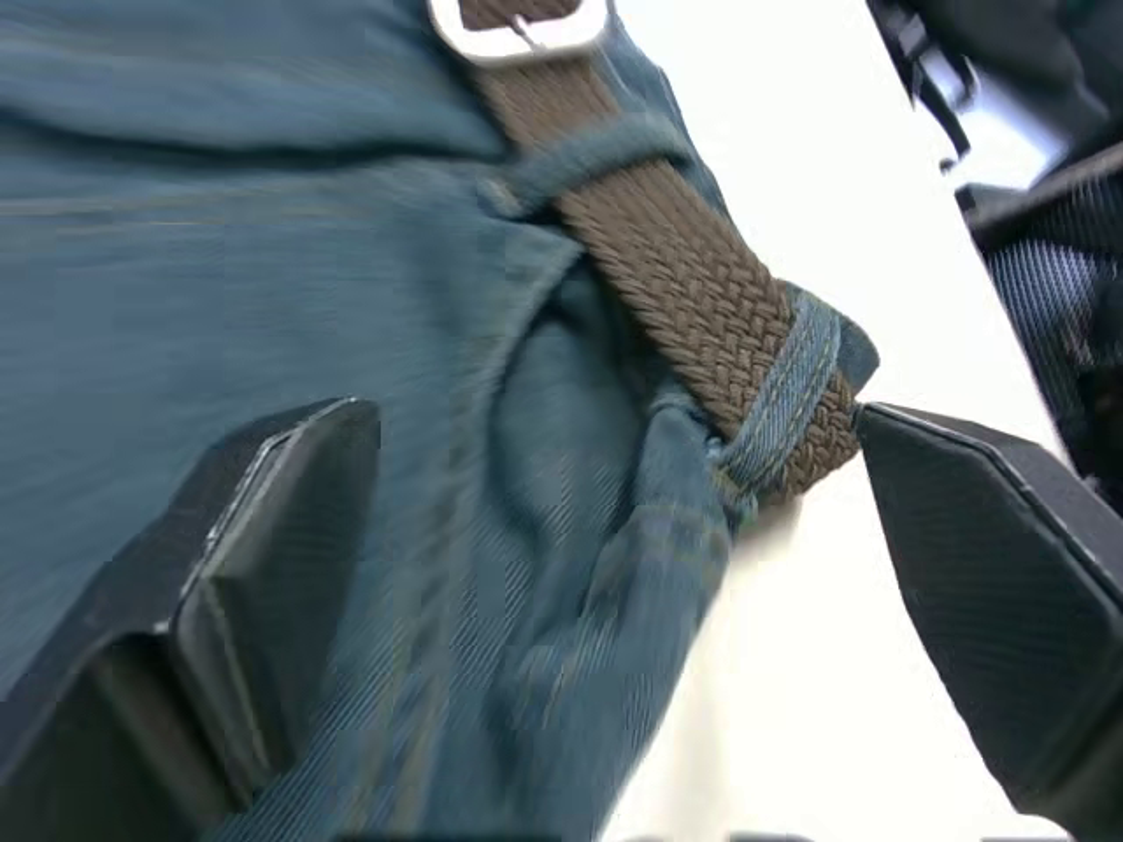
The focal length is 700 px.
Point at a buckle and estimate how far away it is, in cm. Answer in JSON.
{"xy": [523, 42], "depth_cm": 17.1}
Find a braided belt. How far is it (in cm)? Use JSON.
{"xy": [676, 262], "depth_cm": 15.2}
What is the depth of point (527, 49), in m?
0.17
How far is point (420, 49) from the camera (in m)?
0.17
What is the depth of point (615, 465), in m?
0.14
